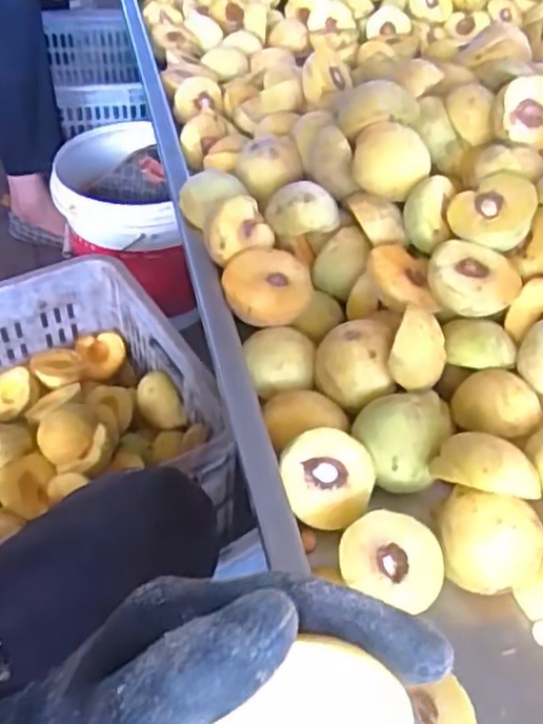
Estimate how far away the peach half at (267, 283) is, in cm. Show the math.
Endpoints: (222, 288), (313, 288)
Physical size ≈ 7.5 cm
Apparent size = 313 − 222 = 91 px
Focal length ≈ 710 px
Depth = focal length × physical size ÷ apparent size = 710 × 7.5 ÷ 91 = 58.5 cm
